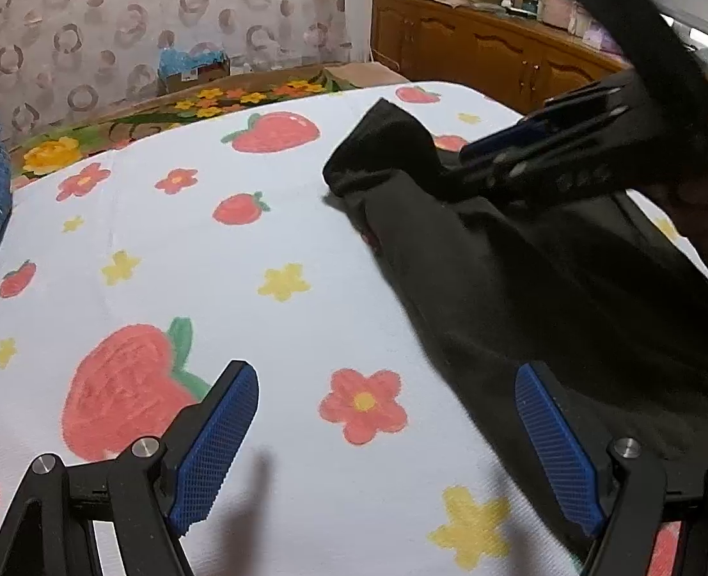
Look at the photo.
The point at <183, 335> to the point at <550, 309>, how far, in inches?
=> It comes to 7 in.
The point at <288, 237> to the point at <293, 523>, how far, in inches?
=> It comes to 6 in.
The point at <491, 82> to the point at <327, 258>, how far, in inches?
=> It comes to 61 in.
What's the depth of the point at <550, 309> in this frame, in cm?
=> Close to 17 cm.
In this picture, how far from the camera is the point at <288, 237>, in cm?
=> That's 22 cm.
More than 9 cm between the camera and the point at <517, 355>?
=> Yes.
